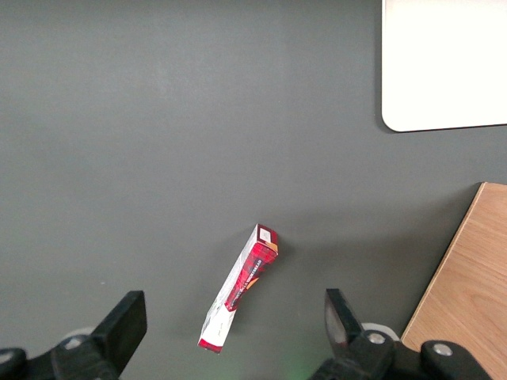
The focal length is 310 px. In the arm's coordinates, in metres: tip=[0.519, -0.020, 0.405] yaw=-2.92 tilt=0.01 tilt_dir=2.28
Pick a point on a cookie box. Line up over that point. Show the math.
Cookie box: pixel (240, 286)
Going straight down, the gripper lands at: (247, 185)
Offset right in the image ≈ -0.012 m
Offset up in the image ≈ -0.147 m
Image right, in the arm's axes = (cos(yaw), sin(yaw)) = (cos(-2.92), sin(-2.92)) = (-0.976, -0.220)
Image up, in the arm's axes = (-sin(yaw), cos(yaw)) = (0.220, -0.976)
Move = offset right * image right + offset up * image up = -0.012 * (-0.976, -0.220) + (-0.147) * (0.220, -0.976) = (-0.021, 0.146) m
New position = tip + move = (0.519, -0.020) + (-0.021, 0.146) = (0.498, 0.126) m
Length of the move = sqrt((-0.021)^2 + 0.146^2) = 0.148 m
Lined up already (within 0.02 m)? 0.148 >= 0.02, so no
